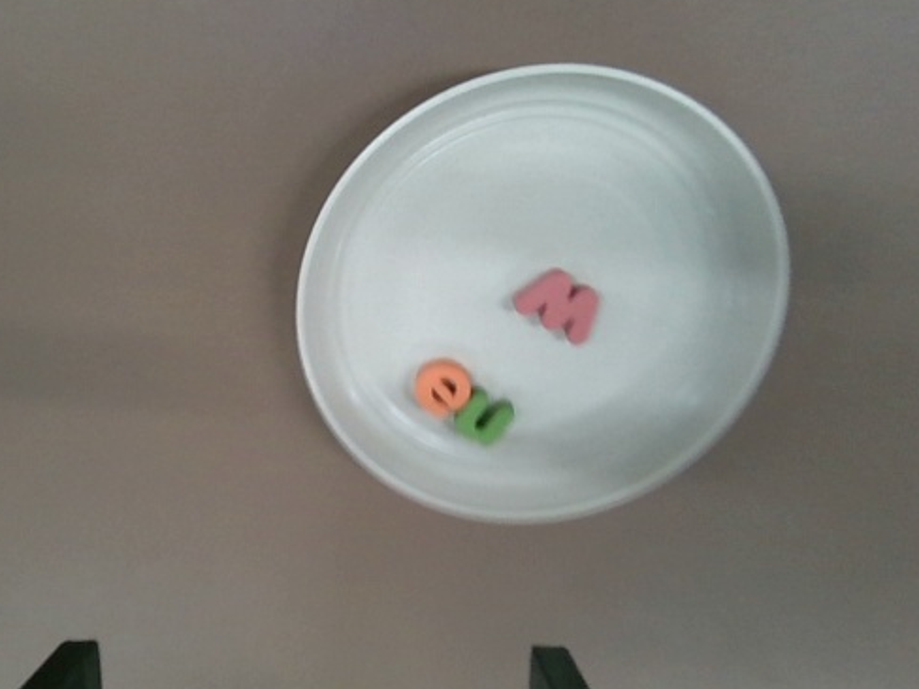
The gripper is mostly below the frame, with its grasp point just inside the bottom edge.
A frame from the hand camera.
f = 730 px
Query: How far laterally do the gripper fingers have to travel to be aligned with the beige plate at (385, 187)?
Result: 0.7 inches to the right
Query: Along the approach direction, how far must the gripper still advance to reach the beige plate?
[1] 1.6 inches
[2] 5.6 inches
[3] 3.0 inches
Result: 2
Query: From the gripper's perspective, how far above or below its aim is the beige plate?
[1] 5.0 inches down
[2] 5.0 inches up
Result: 2
